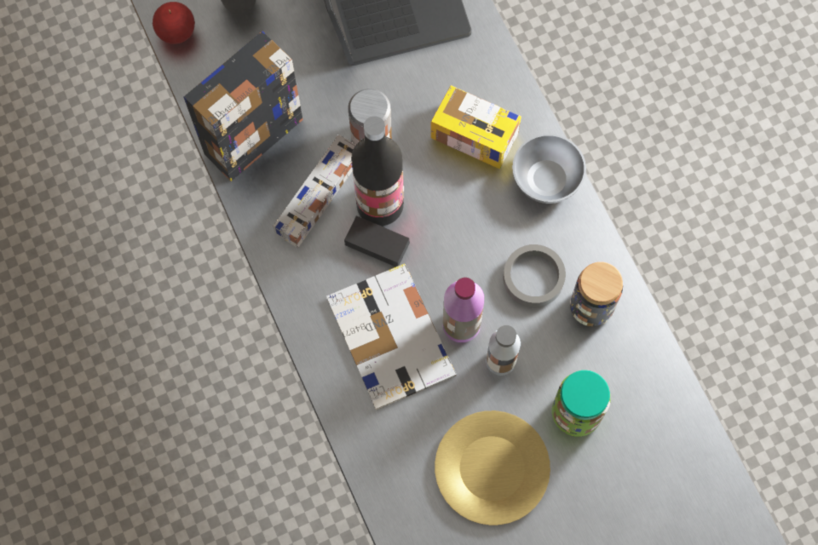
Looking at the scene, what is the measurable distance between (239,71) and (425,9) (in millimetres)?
409

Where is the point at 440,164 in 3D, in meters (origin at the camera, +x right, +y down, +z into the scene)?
(0.052, -0.175, 2.286)

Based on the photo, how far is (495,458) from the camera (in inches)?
83.76

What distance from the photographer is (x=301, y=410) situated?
9.952 ft

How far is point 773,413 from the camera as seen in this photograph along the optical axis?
3.024 meters

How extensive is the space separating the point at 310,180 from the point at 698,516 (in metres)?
0.791

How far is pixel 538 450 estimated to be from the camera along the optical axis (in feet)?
6.962

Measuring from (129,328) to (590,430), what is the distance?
4.360ft

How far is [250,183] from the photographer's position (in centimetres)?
227.8

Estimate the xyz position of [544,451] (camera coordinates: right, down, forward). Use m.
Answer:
(0.205, 0.270, 2.120)

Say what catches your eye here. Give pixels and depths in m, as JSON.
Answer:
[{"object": "plate", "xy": [492, 467], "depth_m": 2.123}, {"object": "box", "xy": [245, 106], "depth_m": 2.109}]

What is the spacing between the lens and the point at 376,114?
2.182m

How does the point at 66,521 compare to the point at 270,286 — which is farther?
the point at 66,521

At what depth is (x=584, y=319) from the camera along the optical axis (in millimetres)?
2169

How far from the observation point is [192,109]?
2105 mm

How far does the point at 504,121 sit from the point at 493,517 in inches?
24.51

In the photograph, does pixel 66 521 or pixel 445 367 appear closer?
pixel 445 367
